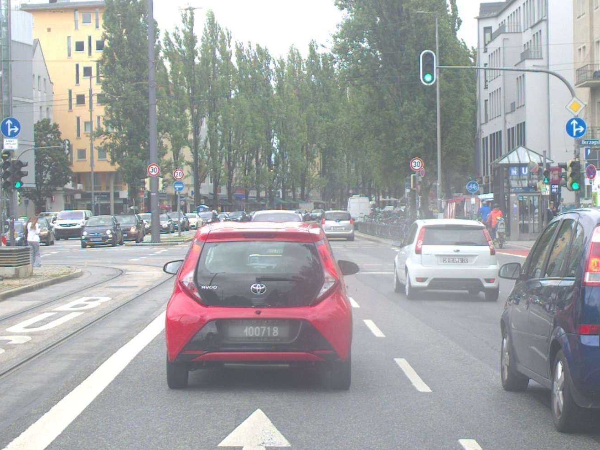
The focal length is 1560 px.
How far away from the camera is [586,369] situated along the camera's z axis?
10565mm

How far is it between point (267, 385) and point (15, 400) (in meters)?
2.30

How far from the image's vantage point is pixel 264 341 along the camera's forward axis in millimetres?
12711

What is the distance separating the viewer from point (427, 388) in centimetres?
1389

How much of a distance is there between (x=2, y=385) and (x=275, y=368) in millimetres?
2687

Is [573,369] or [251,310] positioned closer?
[573,369]

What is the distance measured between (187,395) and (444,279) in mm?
14586

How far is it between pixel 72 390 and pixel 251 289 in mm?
1907

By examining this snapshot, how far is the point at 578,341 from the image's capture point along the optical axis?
10234 millimetres

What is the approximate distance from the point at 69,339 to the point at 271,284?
6.69 meters

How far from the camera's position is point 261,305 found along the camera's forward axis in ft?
41.7

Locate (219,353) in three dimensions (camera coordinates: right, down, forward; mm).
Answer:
(-659, 1034, 12690)

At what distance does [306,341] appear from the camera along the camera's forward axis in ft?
41.5

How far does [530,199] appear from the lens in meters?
70.3

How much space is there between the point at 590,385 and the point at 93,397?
14.8 ft

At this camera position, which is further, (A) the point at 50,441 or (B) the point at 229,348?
(B) the point at 229,348

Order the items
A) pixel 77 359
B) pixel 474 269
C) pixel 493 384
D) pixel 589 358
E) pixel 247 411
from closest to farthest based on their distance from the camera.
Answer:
pixel 589 358
pixel 247 411
pixel 493 384
pixel 77 359
pixel 474 269

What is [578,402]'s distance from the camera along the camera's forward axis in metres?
10.6

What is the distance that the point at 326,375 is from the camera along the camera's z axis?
13.1 meters

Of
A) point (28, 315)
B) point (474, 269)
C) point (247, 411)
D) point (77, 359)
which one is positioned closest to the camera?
point (247, 411)

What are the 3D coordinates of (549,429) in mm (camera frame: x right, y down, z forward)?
(1822, 1485, 11434)

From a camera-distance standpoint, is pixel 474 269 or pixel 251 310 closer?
pixel 251 310

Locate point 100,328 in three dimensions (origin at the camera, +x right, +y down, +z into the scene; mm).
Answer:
(-2616, 1357, 20516)
